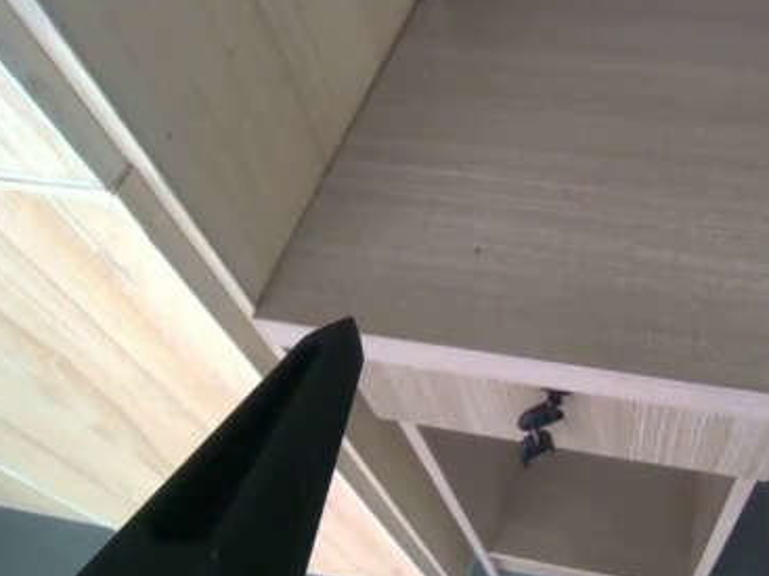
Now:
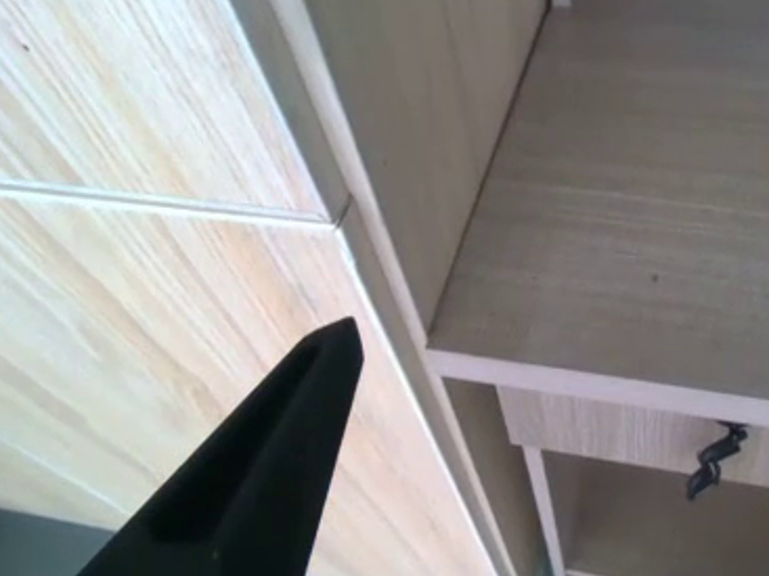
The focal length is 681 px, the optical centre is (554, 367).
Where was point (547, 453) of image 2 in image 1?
[424, 429]
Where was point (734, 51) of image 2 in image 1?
[591, 37]
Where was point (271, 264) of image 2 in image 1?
[72, 232]
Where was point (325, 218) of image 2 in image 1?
[99, 186]
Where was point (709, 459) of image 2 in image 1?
[529, 425]
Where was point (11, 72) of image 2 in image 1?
out of view
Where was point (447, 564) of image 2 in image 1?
[355, 542]
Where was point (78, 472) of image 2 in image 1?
out of view
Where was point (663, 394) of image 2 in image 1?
[473, 359]
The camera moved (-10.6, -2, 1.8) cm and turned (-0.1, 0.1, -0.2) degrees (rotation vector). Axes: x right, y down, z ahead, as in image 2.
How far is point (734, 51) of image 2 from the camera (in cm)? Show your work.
In image 1: (591, 37)
Lens distortion: small
Corrected for the turn = (591, 37) rotated by (0.1, -0.1, 0.2) degrees = (591, 36)
Disparity in x = 591 - 734 = -143 px
Pixels from centre = 591 - 554 = 37 px
Depth = (focal length · move right - pixels from centre · move ahead) / disparity = (681 · (-10.6) - 37 · 1.8) / (-143) = (-7218.6 - 66.6) / (-143) = -7285.2 / (-143) = 50.9 cm
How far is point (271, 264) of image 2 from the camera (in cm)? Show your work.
In image 1: (72, 232)
Lens distortion: small
Corrected for the turn = (72, 232) rotated by (0.1, -0.1, 0.2) degrees = (71, 229)
Disparity in x = 71 - 271 = -200 px
Pixels from centre = 71 - 554 = -483 px
Depth = (focal length · move right - pixels from centre · move ahead) / disparity = (681 · (-10.6) - (-483) · 1.8) / (-200) = (-7218.6 - (-869.4)) / (-200) = -6349.2 / (-200) = 31.7 cm
